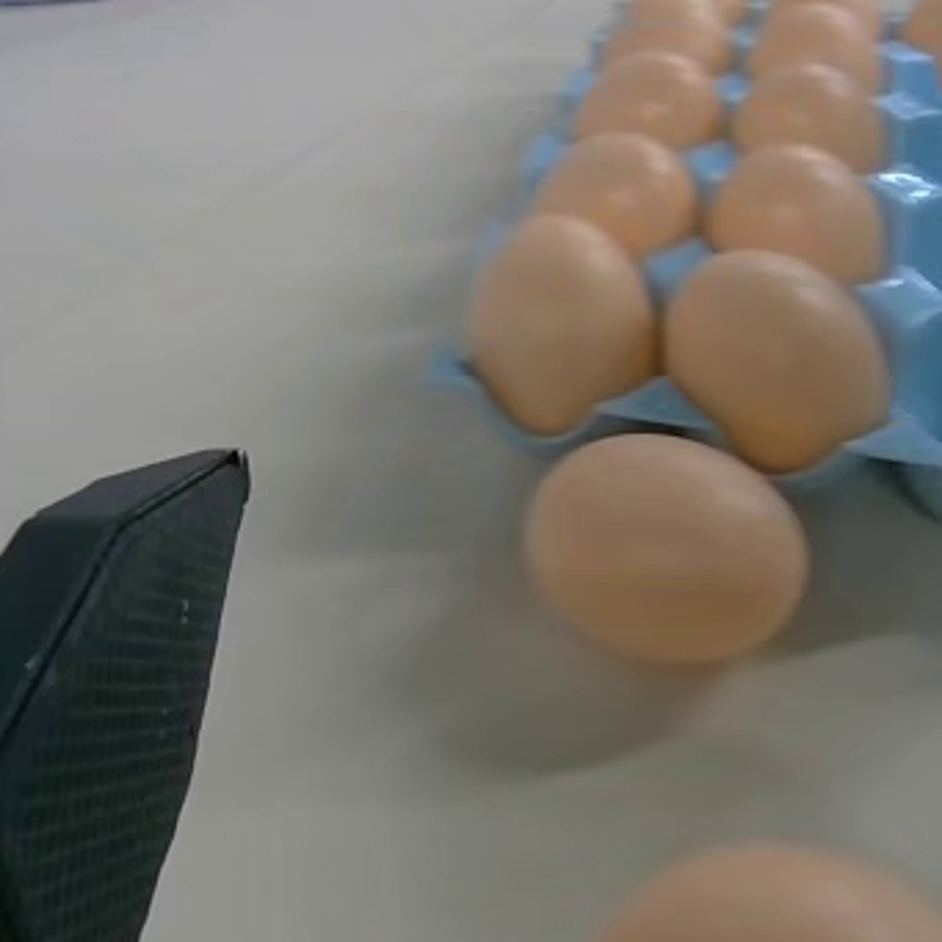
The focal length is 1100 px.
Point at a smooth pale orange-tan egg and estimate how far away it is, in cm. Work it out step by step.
Location: (564, 321)
Opposite edges: (476, 372), (636, 268)
Apparent size = √((636 - 476)² + (372 - 268)²) = 191 px
Actual size ≈ 4.1 cm
Depth = focal length · actual size / apparent size = 1100 · 4.1 / 191 = 23.6 cm
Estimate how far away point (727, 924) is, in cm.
12.8
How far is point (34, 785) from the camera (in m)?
0.061
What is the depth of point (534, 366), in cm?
22.7
